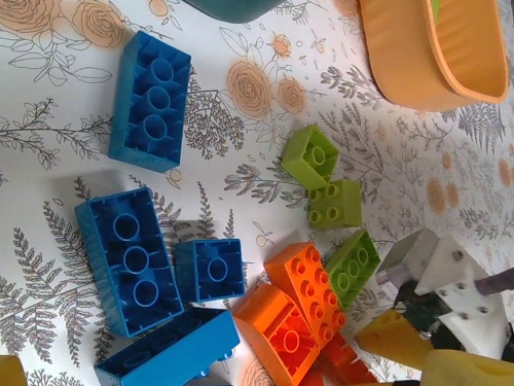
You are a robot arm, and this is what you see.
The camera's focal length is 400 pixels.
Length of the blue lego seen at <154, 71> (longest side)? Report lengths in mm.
68 millimetres
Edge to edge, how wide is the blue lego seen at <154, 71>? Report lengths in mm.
35 millimetres
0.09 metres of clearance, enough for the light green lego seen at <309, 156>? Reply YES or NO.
YES
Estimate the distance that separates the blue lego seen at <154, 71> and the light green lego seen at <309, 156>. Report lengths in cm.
11.9 centimetres
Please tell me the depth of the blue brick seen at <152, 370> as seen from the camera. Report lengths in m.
0.174 metres
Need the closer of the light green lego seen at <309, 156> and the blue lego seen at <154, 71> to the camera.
the blue lego
